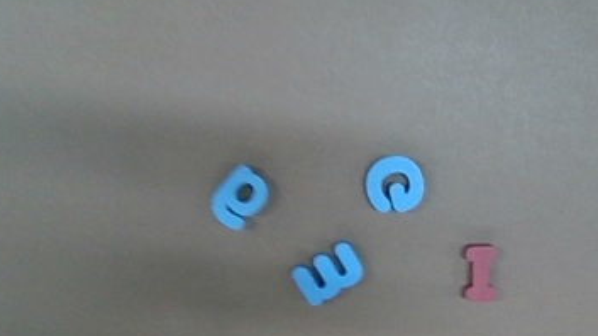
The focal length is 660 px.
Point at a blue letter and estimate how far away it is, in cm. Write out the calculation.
Location: (390, 197)
Opposite edges: (366, 183), (424, 183)
Size in pixels = 424 - 366 = 58 px
Actual size: about 3.1 cm
Depth = focal length * actual size / size in pixels = 660 * 3.1 / 58 = 35.3 cm
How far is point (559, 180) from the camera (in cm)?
36.6
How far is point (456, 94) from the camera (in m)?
0.356
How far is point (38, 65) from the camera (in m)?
0.349
